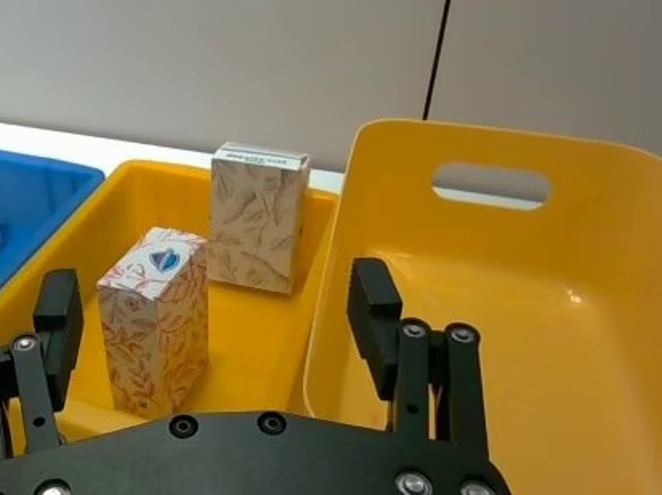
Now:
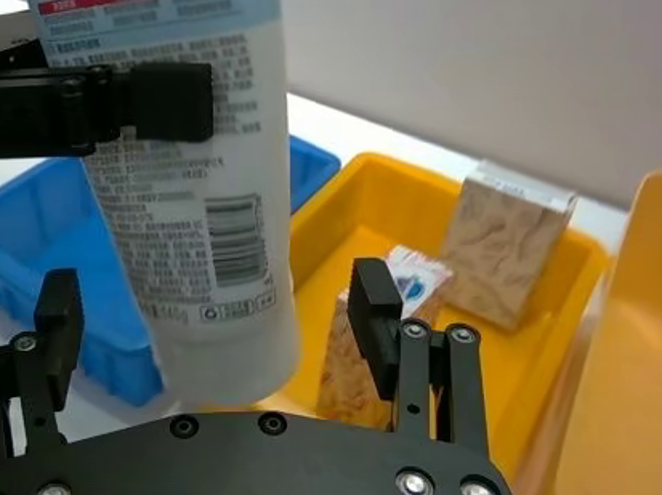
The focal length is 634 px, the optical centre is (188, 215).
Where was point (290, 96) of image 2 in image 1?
[64, 134]
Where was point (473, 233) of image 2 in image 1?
[232, 209]
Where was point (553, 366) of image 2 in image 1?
[313, 304]
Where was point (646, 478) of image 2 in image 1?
hidden
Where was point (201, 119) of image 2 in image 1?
moved
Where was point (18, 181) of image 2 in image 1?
out of view
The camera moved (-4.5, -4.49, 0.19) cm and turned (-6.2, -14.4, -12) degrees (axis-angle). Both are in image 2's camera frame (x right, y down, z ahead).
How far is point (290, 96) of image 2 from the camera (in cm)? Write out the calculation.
Same point in image 1: (64, 134)
Lens distortion: small
Without the rotation = (64, 134) rotated by (6.2, 14.4, 12) degrees = (250, 57)
Parallax in x = 250 - 290 = -40 px
Pixels from centre = 250 - 188 = 62 px
Depth = (focal length * move right - pixels from centre * move ahead) / parallax = (634 * (-4.5) - 62 * 0.19) / (-40) = (-2853 - 11.78) / (-40) = -2864.78 / (-40) = 71.6 cm
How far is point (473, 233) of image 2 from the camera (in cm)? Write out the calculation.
Same point in image 1: (232, 209)
Lens distortion: small
Without the rotation = (232, 209) rotated by (6.2, 14.4, 12) degrees = (406, 165)
Parallax in y = 165 - 233 = -68 px
Pixels from centre = 165 - 215 = -50 px
Depth = (focal length * move down - pixels from centre * move ahead) / parallax = (634 * (-4.49) - (-50) * 0.19) / (-68) = (-2846.66 - (-9.5)) / (-68) = -2837.16 / (-68) = 41.7 cm
